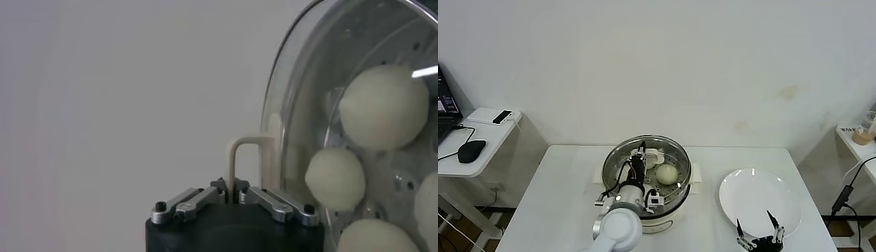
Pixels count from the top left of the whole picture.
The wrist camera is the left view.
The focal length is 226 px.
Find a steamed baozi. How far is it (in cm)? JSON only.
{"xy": [382, 106], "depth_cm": 17.6}
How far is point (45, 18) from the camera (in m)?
0.464
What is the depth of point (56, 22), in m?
0.466
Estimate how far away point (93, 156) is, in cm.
49.1
